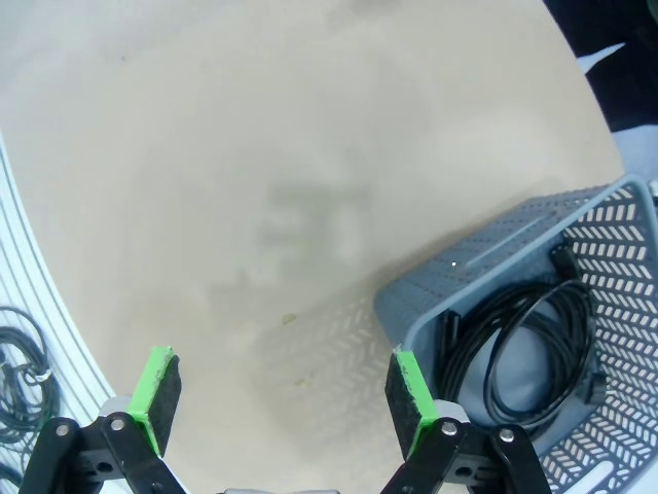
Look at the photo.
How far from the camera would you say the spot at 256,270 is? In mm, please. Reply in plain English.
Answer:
The spot at 256,270 is at a depth of 305 millimeters.
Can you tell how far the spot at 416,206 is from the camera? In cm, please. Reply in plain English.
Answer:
The depth of the spot at 416,206 is 31.3 centimeters.
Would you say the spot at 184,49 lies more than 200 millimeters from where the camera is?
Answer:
yes
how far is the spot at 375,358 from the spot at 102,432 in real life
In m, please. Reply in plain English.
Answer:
Straight-line distance, the spot at 102,432 to the spot at 375,358: 0.266 meters.
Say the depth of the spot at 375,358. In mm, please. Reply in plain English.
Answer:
The spot at 375,358 has a depth from the camera of 321 millimeters.
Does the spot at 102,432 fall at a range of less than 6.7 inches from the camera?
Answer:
yes
